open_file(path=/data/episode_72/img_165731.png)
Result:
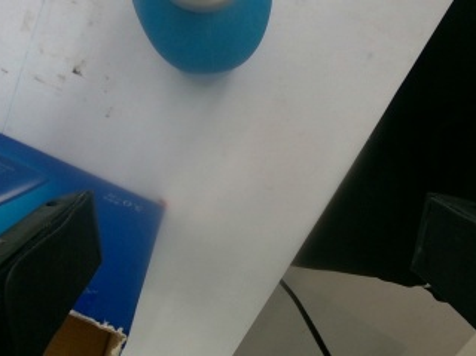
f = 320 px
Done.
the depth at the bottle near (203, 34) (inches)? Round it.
7
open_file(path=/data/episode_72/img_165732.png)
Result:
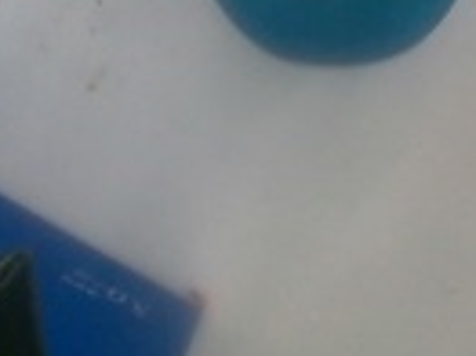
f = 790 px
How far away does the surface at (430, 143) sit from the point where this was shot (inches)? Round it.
12
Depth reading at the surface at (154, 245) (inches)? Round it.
13
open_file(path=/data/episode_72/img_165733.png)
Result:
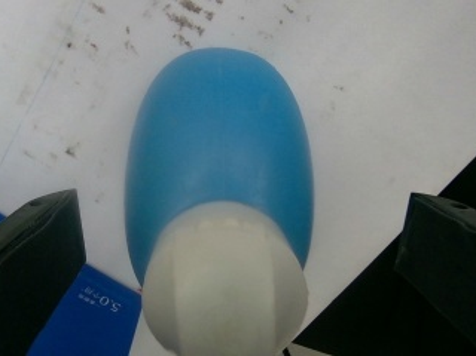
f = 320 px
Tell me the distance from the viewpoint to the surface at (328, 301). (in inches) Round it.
12
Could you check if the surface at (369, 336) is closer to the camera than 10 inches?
no
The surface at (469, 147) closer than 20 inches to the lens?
yes
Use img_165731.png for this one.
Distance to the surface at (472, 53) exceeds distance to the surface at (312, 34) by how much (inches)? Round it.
5
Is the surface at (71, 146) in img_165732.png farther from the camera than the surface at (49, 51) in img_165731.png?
yes
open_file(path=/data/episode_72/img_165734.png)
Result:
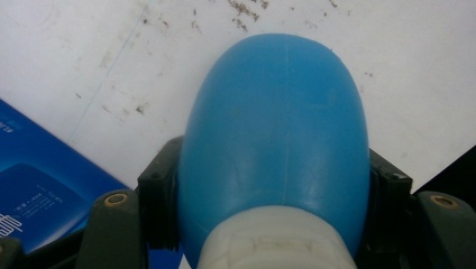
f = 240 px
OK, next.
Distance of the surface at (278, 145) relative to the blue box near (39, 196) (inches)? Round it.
8
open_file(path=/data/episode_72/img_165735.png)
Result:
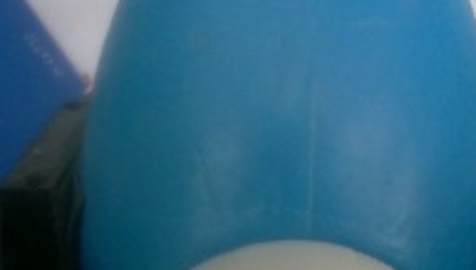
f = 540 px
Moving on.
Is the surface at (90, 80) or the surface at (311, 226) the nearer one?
surface at (311, 226)
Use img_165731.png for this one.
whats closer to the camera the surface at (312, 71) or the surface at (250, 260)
surface at (312, 71)
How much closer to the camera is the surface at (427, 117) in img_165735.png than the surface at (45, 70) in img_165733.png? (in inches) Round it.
6
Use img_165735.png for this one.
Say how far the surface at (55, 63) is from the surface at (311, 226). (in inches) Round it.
12
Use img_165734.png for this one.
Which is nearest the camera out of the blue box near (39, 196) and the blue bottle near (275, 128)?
blue bottle
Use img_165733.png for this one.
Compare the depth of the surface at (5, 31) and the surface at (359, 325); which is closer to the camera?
surface at (5, 31)
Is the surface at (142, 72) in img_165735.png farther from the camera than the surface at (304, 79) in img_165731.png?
no
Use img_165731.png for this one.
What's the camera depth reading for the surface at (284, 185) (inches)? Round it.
12
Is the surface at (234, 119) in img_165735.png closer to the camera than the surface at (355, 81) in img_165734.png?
yes
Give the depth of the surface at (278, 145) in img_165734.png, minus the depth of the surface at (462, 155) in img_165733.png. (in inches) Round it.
-8
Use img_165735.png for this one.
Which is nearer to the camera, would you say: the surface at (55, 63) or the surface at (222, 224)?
surface at (222, 224)
